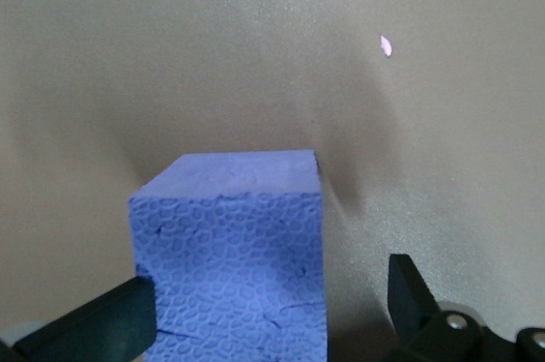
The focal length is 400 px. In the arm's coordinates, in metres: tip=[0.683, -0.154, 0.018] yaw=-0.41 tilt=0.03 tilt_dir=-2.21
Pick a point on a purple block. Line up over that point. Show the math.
Purple block: at (237, 258)
Going straight down, the gripper lands at: (271, 273)
Error right in the picture ≈ -0.007 m
Error up in the picture ≈ 0.026 m
Picture right, in the arm's axes = (cos(yaw), sin(yaw)) = (cos(-0.41), sin(-0.41)) = (0.917, -0.399)
Picture up, in the arm's axes = (-sin(yaw), cos(yaw)) = (0.399, 0.917)
Move = error right × picture right + error up × picture up = -0.007 × (0.917, -0.399) + 0.026 × (0.399, 0.917) = (0.004, 0.027) m
Goal = tip + move = (0.683, -0.154) + (0.004, 0.027) = (0.687, -0.127) m
Length of the move = √(0.004² + 0.027²) = 0.027 m
Lined up to begin with (within 0.02 m)? 0.027 ≥ 0.02, so no
